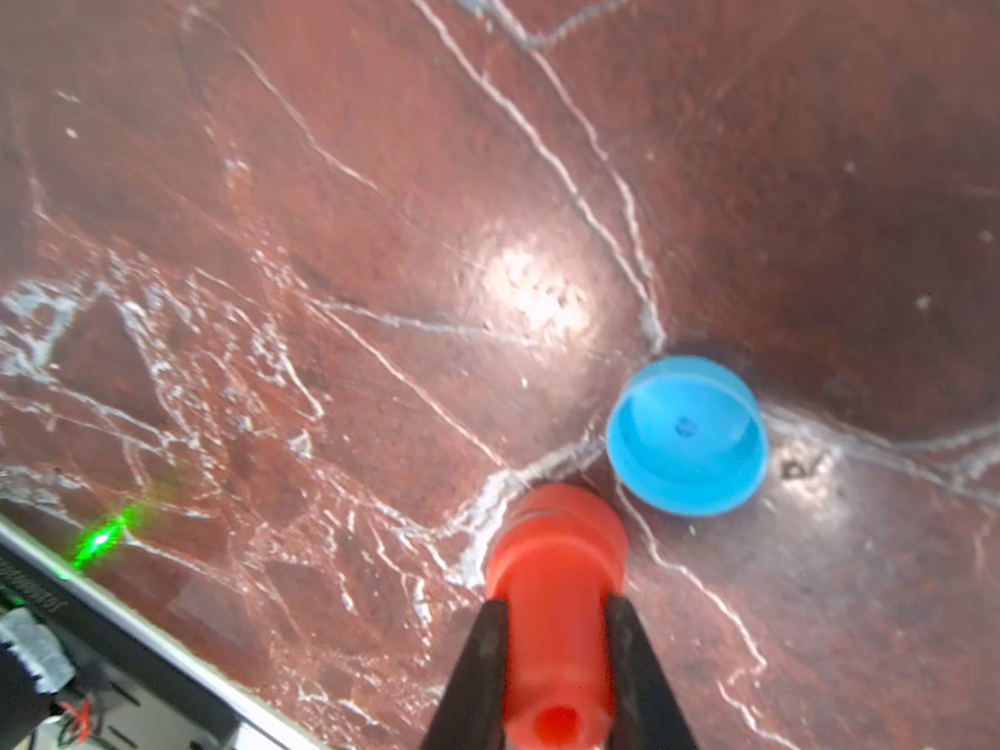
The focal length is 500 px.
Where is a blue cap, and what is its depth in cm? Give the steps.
Location: (686, 441)
Edge pixels: (606, 436), (766, 436)
Apparent size = 766 - 606 = 160 px
Actual size ≈ 2.7 cm
Distance = focal length × actual size / apparent size = 500 × 2.7 / 160 = 8.4 cm
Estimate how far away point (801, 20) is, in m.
0.07
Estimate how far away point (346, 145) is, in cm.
9.1
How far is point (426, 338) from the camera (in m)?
0.10
